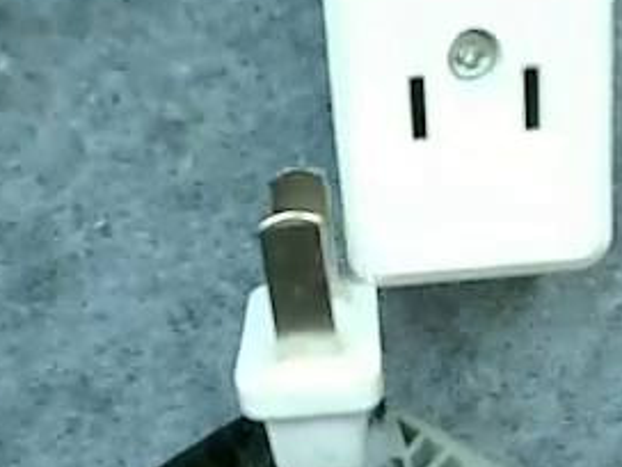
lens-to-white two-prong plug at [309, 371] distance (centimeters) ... 11.3
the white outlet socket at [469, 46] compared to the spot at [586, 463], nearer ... white outlet socket at [469, 46]
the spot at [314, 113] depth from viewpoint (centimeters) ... 13.1
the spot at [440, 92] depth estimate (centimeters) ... 10.8
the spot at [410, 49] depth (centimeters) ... 10.7
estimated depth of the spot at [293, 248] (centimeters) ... 10.9
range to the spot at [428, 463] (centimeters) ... 11.6
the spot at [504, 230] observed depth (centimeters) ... 11.2
